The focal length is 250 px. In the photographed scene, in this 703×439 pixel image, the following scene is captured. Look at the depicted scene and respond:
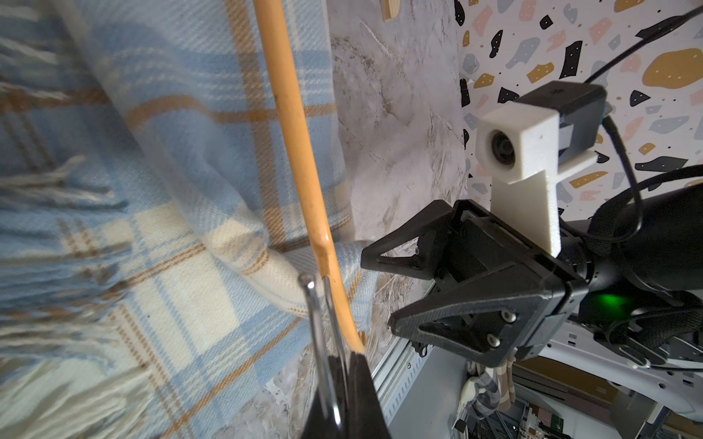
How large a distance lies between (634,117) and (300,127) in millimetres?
650

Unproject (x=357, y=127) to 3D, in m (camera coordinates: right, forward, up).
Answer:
(0.012, 0.288, 0.111)

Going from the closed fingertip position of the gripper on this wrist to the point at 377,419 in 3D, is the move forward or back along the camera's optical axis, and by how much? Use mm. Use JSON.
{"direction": "back", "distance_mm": 32}

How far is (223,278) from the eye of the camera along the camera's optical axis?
0.574 feet

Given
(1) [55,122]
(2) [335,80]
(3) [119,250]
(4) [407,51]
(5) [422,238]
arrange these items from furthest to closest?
(4) [407,51] > (2) [335,80] > (5) [422,238] > (3) [119,250] > (1) [55,122]

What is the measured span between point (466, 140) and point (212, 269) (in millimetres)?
641

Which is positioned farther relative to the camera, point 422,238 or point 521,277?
point 422,238

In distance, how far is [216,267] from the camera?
0.17 metres

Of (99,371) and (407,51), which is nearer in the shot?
(99,371)

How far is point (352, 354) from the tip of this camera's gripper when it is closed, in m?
0.01

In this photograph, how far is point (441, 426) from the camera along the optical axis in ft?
2.09

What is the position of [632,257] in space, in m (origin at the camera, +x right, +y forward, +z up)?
(0.183, 0.157, -0.017)

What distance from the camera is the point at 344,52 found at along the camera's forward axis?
0.862ft

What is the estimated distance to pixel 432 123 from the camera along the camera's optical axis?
435 mm

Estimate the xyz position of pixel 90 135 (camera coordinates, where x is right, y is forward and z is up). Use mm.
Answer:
(-121, 116, 41)

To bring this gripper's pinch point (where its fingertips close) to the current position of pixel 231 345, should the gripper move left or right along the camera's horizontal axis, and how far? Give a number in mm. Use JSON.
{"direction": "left", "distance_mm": 89}

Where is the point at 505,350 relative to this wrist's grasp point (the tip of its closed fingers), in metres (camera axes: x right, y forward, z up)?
(0.094, 0.051, -0.018)

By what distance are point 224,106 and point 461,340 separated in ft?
0.64

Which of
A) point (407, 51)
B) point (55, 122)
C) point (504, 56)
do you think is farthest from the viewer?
point (504, 56)

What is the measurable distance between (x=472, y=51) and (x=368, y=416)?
672mm

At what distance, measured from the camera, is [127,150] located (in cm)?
12.6

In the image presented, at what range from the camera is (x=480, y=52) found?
52.3 cm

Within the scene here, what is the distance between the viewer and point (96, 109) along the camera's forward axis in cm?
11.6

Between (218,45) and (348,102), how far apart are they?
6.40 inches

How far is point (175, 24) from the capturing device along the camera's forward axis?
0.12 m

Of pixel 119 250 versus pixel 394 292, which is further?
pixel 394 292

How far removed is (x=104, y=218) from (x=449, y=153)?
0.52 metres
